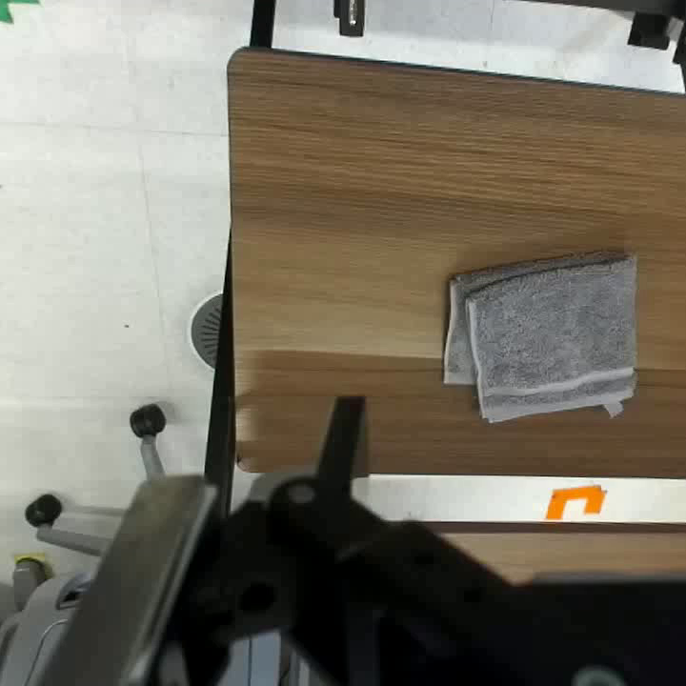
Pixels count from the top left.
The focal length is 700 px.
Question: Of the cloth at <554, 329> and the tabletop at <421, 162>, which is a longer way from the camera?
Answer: the cloth

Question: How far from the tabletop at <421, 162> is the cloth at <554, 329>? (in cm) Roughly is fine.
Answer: about 22 cm

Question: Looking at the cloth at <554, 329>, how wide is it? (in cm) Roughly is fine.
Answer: about 20 cm

